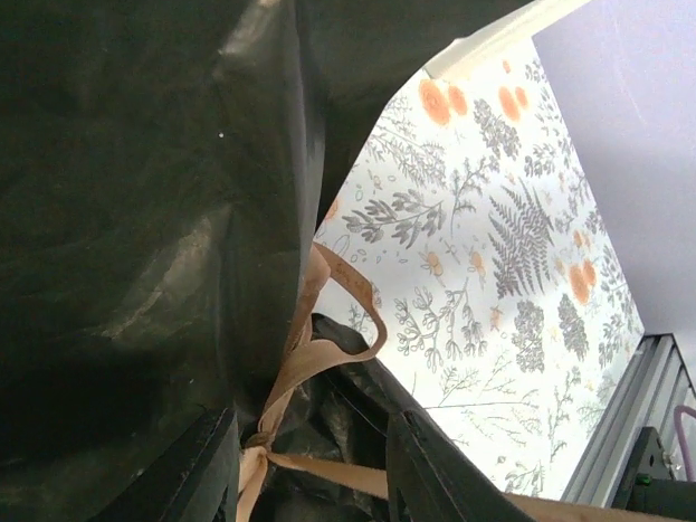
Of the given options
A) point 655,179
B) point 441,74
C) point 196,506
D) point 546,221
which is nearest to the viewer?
point 196,506

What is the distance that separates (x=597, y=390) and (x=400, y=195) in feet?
0.987

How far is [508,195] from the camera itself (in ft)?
1.464

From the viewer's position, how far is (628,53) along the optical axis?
61.8cm

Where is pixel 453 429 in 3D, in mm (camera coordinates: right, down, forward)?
(64, 104, 305)

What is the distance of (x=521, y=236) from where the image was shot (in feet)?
1.458

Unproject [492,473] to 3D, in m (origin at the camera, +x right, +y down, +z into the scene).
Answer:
(0.093, 0.138, 0.322)

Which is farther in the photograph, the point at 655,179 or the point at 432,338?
the point at 655,179

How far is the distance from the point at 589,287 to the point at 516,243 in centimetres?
15.0

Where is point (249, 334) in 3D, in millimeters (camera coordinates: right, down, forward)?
(-26, 20, 127)

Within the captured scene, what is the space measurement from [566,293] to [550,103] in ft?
0.806

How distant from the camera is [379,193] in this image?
0.311 m

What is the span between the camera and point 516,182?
46.7cm

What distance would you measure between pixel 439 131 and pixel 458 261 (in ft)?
0.349

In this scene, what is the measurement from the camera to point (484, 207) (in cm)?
40.8

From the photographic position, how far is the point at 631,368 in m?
0.563

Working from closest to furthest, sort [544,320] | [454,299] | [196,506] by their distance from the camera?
[196,506]
[454,299]
[544,320]

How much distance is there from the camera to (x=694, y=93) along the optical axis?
594 millimetres

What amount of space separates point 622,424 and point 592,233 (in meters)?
0.211

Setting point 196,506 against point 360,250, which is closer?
point 196,506

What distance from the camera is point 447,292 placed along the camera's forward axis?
338 mm

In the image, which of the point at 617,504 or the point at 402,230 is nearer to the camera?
the point at 402,230

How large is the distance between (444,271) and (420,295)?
3.7cm
